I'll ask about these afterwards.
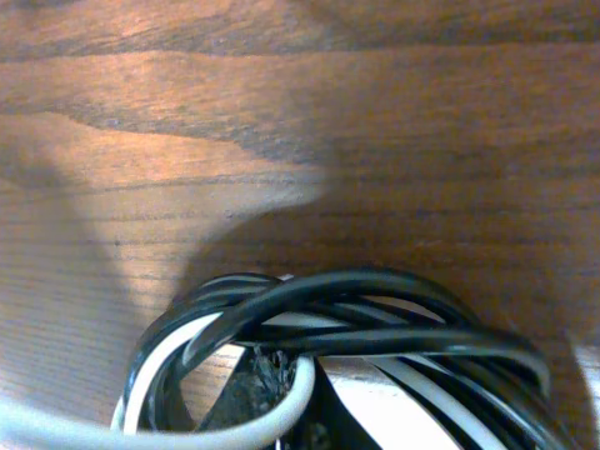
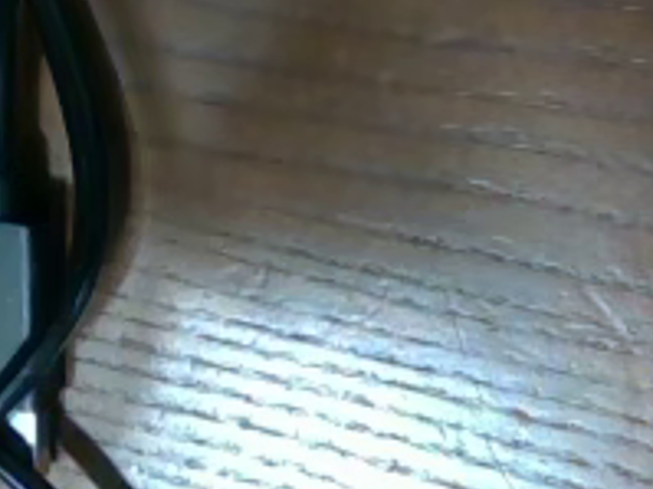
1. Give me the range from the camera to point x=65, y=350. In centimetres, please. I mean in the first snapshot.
Along the camera's viewing axis, point x=65, y=350 is 13.4 cm out.
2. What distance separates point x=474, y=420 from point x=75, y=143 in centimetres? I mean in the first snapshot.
Taking depth into account, point x=474, y=420 and point x=75, y=143 are 11.0 cm apart.
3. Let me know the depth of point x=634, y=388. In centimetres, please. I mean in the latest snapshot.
Point x=634, y=388 is at a depth of 12.2 cm.
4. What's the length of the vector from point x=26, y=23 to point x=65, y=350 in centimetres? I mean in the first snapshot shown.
Point x=26, y=23 and point x=65, y=350 are 10.3 cm apart.
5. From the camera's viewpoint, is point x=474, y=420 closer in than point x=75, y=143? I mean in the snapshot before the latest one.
yes
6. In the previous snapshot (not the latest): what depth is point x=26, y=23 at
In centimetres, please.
The distance from the camera to point x=26, y=23 comes out to 9.4 cm.
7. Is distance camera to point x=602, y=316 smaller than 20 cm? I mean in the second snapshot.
yes
